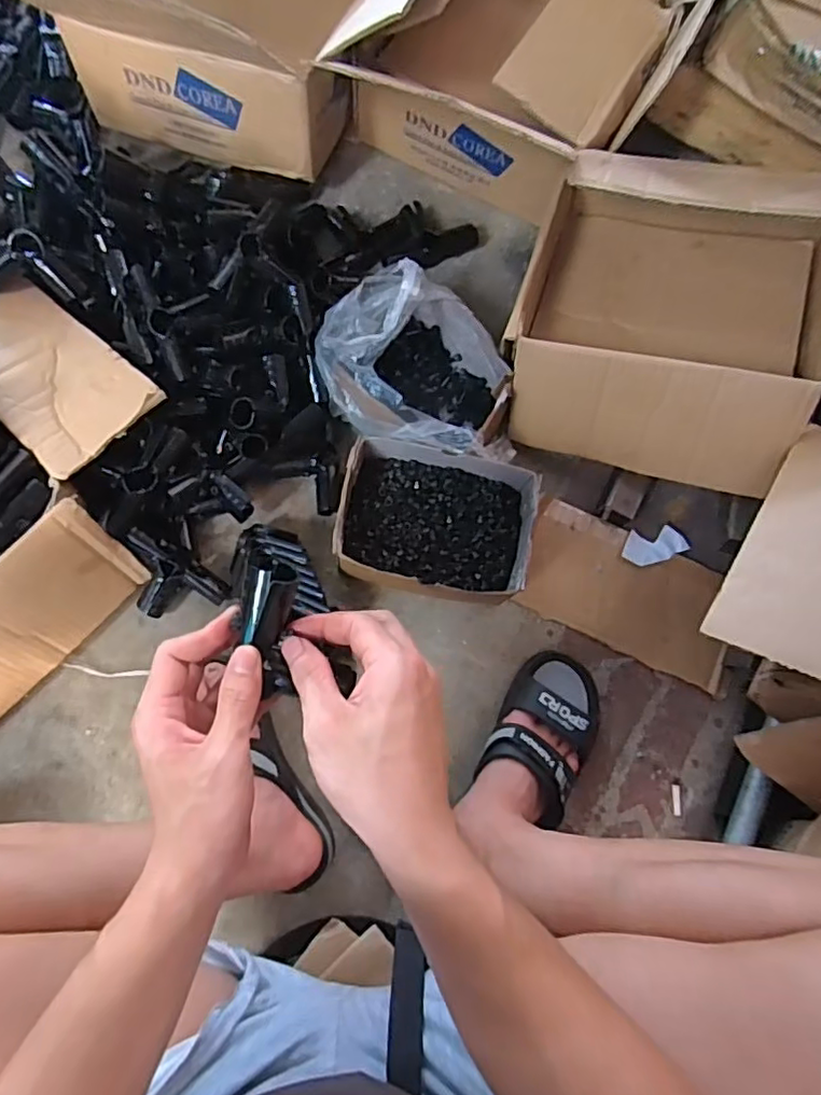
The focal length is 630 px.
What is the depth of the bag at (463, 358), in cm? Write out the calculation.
Edge pixels: (315, 364), (507, 364)
Physical span ≈ 22.5 cm
Span in the image = 507 − 315 = 192 px
Depth = focal length × physical span / span in the image = 630 × 22.5 / 192 = 73.8 cm
